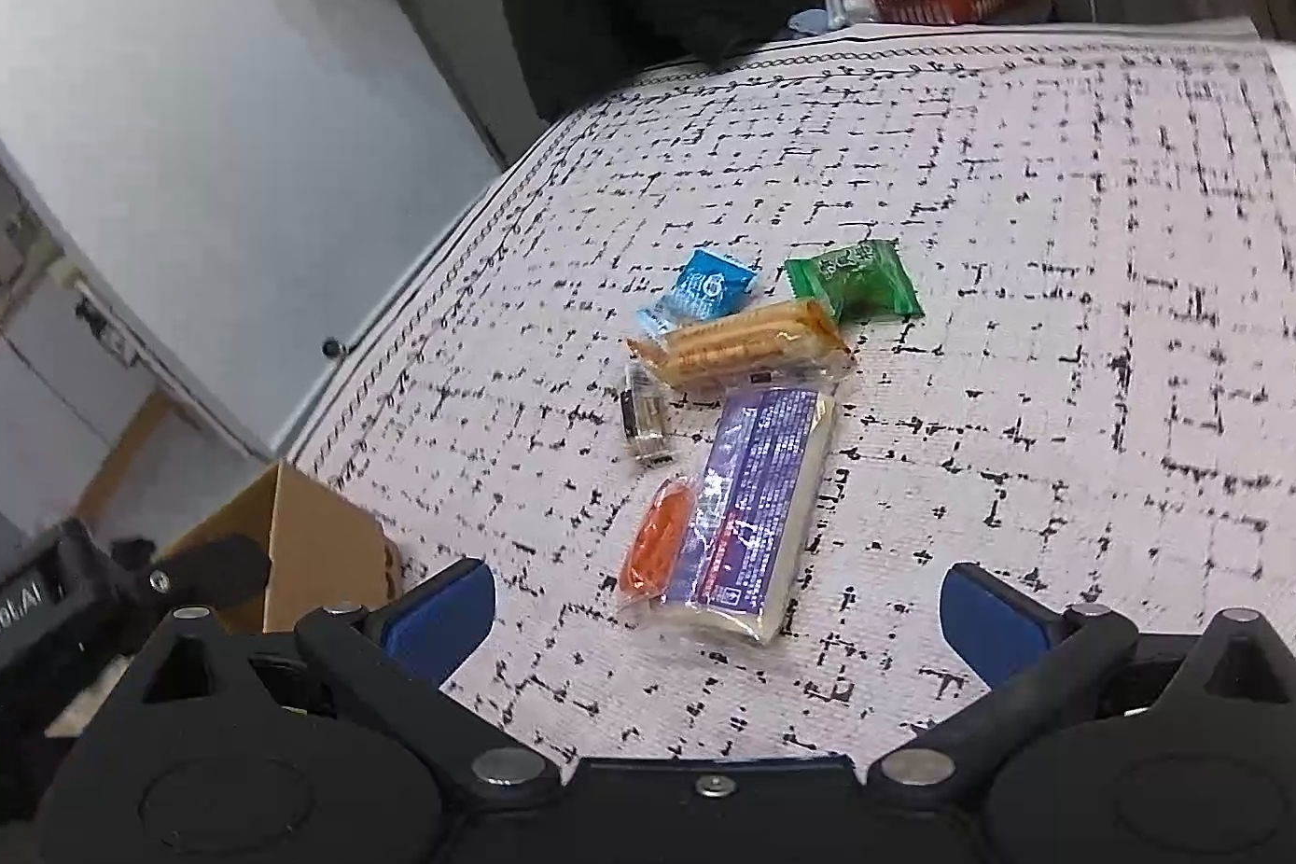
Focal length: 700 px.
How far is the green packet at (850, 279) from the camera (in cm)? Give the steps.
Physical size: about 3.7 cm
Edge pixels: (842, 247), (861, 321)
Size in the image = sqrt((861 - 842)^2 + (321 - 247)^2) = 76 px
Distance from the camera = focal length * physical size / size in the image = 700 * 3.7 / 76 = 34.1 cm
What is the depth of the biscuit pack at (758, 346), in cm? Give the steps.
Physical size: about 9.1 cm
Edge pixels: (648, 370), (840, 330)
Size in the image = sqrt((840 - 648)^2 + (370 - 330)^2) = 196 px
Distance from the camera = focal length * physical size / size in the image = 700 * 9.1 / 196 = 32.5 cm
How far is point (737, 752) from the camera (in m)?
0.219
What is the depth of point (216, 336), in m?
1.103
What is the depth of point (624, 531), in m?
0.308
